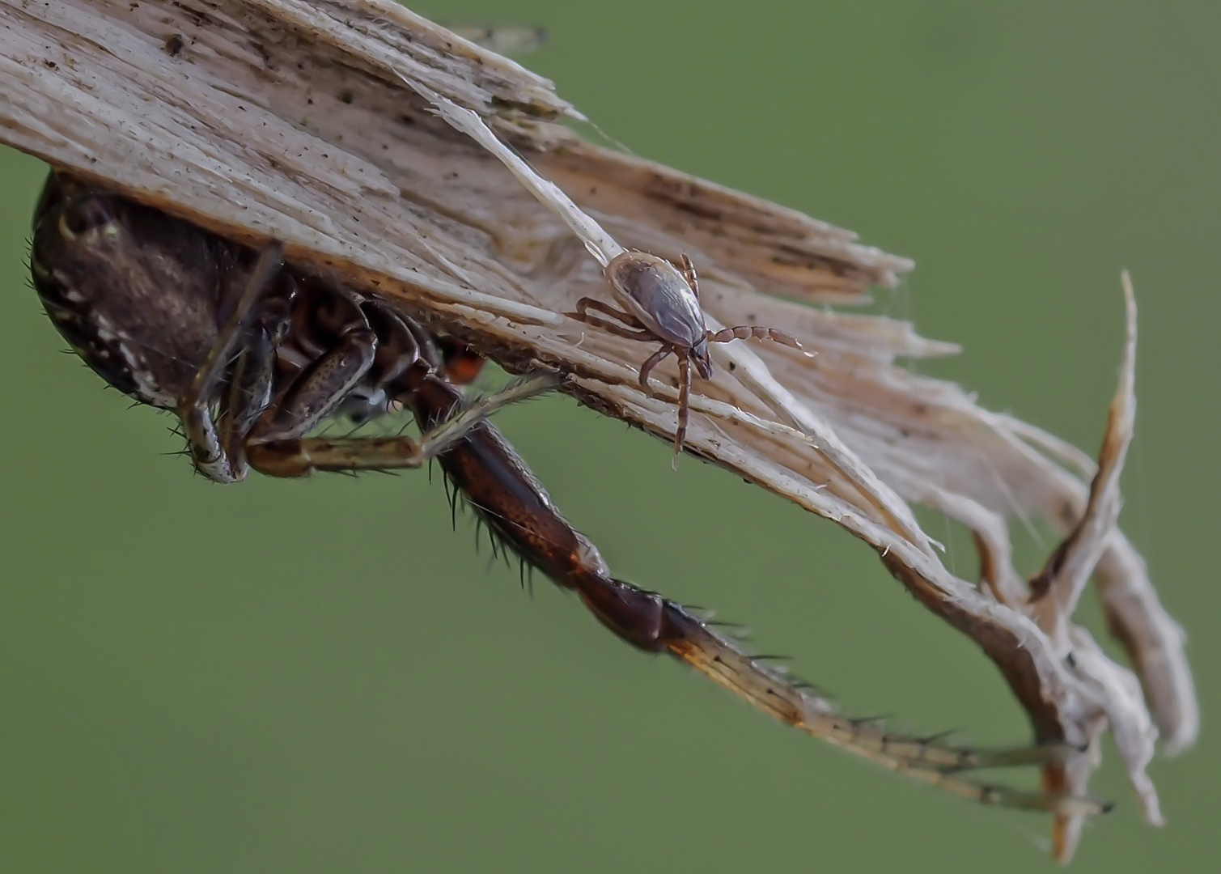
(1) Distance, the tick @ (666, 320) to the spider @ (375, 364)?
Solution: 0.004 m
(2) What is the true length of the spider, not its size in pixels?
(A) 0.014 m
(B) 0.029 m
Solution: A
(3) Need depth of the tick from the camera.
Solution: 0.016 m
